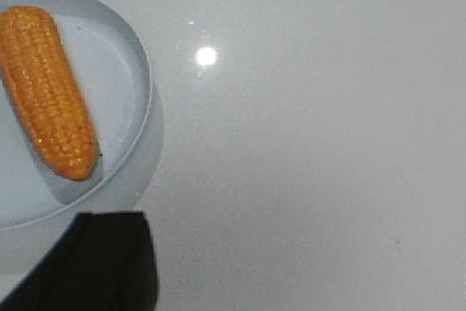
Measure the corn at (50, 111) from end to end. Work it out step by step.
True size ≈ 12.8 cm
Opposite edges: (11, 7), (76, 179)
Size in the image = √((76 - 11)² + (179 - 7)²) = 184 px
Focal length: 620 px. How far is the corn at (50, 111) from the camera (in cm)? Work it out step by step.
Depth = focal length × true size / size in the image = 620 × 12.8 / 184 = 43.1 cm
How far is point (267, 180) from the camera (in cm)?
42.3
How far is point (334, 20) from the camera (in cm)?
48.3
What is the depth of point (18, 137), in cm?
43.3
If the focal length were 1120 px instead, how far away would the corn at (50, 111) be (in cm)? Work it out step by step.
Depth = focal length × true size / size in the image = 1120 × 12.8 / 184 = 77.9 cm
